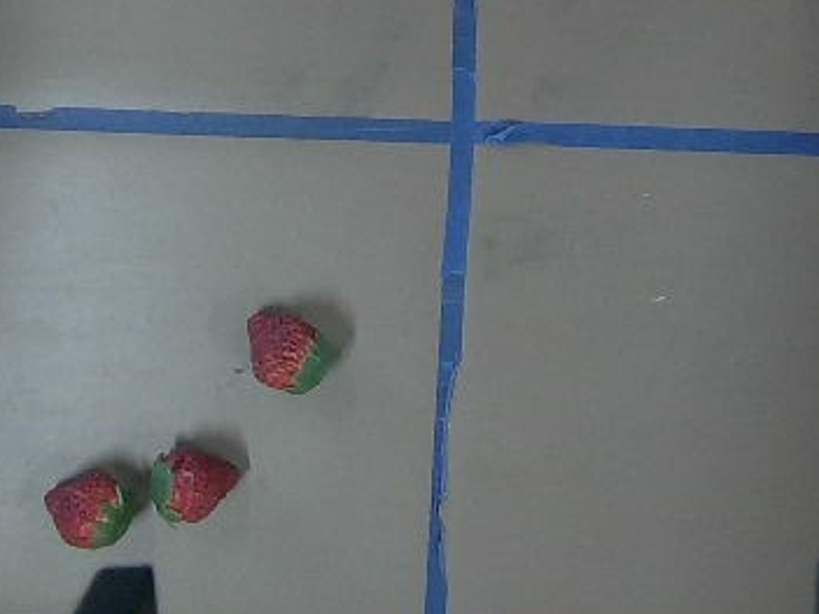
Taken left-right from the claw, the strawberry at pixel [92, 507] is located 14.5 cm to the left.
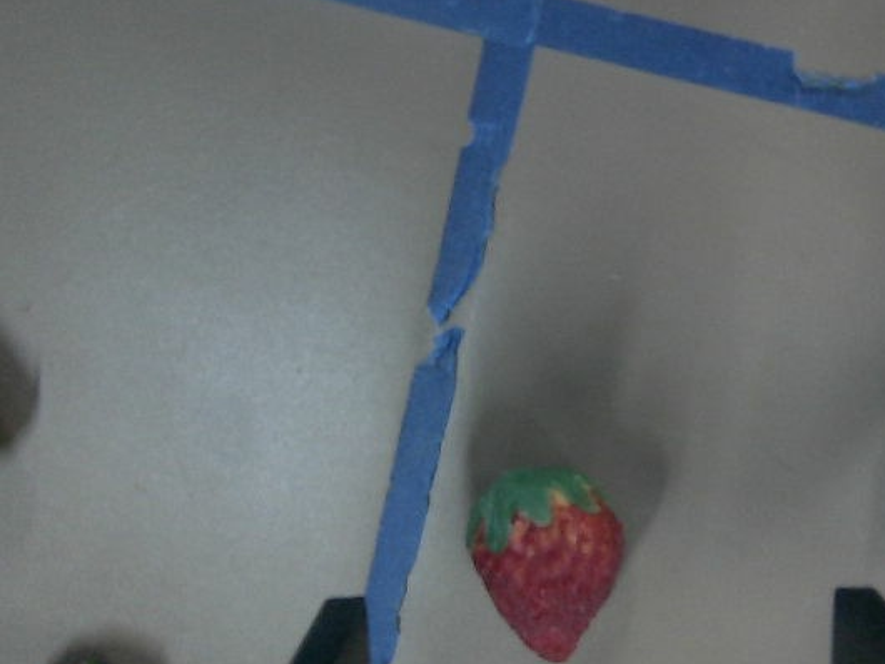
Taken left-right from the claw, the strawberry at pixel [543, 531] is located 1.1 cm to the left.
